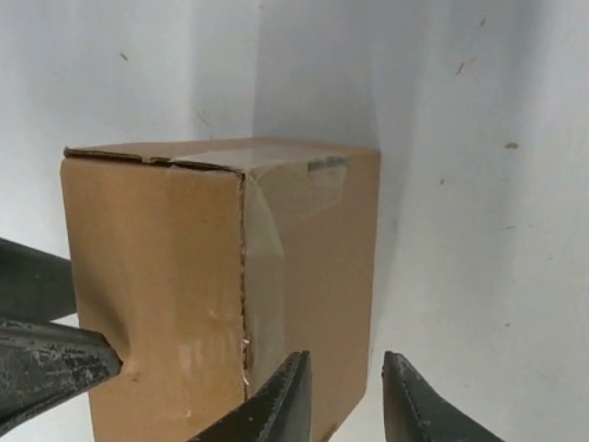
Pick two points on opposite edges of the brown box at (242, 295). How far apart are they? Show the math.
Real span ≈ 11.0 cm
Opposite edges: (78, 308), (370, 286)
Span in pixels = √((370 - 78)² + (308 - 286)²) = 293 px
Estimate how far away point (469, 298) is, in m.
0.220
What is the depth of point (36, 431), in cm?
36.9
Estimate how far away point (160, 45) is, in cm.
24.4
